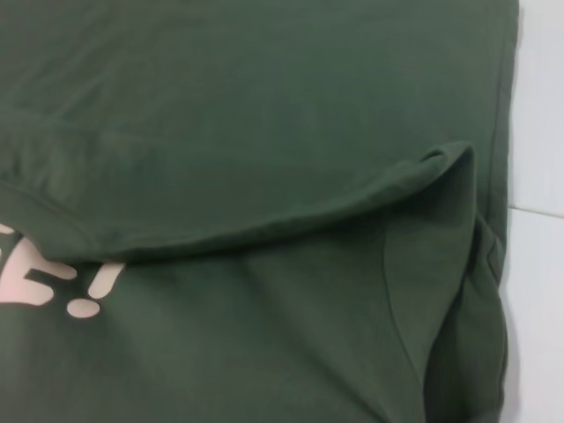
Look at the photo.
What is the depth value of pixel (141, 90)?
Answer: Around 37.8 cm
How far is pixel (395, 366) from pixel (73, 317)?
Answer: Around 15.0 cm
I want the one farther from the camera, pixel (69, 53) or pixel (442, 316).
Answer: Pixel (69, 53)
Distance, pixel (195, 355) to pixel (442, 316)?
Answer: Around 11.3 cm
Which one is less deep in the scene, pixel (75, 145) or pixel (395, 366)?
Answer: Pixel (395, 366)
